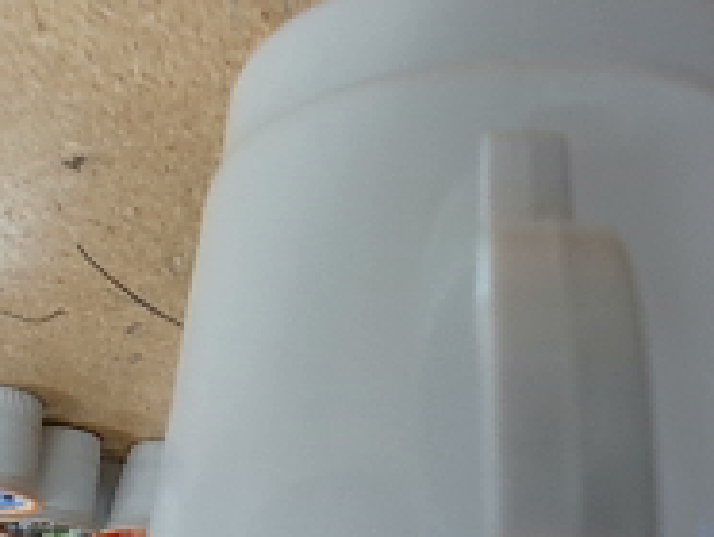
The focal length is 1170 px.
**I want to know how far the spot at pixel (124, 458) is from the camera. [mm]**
It's about 577 mm away.

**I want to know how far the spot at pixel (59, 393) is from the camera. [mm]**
It's about 501 mm away.

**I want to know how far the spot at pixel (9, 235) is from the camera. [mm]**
It's about 370 mm away.

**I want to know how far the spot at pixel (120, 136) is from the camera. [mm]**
It's about 310 mm away.

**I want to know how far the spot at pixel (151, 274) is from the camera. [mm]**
It's about 386 mm away.

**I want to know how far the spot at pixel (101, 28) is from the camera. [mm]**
It's about 269 mm away.

